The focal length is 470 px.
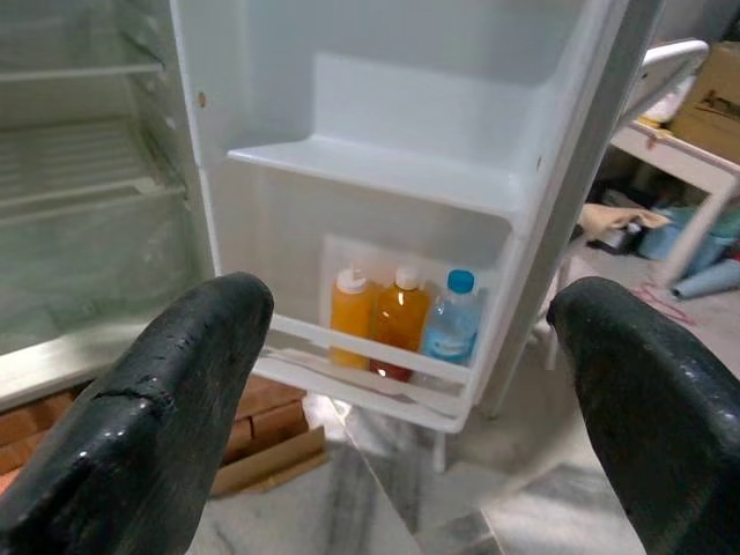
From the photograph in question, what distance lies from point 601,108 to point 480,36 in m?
0.124

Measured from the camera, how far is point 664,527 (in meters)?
0.067

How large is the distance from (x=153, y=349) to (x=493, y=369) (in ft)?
1.798

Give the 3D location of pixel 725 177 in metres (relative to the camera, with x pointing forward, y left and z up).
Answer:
(1.244, -0.958, 0.260)

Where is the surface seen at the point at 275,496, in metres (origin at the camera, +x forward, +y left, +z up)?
(0.832, 0.168, -0.398)

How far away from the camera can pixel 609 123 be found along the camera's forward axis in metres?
0.363

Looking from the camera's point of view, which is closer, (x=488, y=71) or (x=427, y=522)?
(x=488, y=71)

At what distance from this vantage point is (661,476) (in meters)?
0.067

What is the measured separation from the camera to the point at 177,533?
6.7cm

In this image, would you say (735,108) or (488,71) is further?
(735,108)

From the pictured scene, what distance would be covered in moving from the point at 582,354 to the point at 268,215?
1.766 ft

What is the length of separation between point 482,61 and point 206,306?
0.414m

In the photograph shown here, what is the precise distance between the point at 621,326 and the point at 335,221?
1.692 ft

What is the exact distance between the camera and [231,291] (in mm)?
87

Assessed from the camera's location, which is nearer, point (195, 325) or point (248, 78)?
point (195, 325)

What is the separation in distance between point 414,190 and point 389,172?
1.45 inches

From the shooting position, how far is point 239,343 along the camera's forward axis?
0.084m

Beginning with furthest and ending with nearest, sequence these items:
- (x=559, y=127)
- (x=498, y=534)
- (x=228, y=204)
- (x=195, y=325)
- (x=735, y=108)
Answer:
1. (x=735, y=108)
2. (x=498, y=534)
3. (x=228, y=204)
4. (x=559, y=127)
5. (x=195, y=325)

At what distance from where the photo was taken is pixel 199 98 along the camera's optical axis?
44.4 centimetres

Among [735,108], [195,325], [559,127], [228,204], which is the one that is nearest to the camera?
[195,325]

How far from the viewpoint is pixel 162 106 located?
0.674 m

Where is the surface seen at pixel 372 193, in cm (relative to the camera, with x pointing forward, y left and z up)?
(53.9, -0.4, 9.3)

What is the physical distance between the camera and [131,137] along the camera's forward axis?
799mm
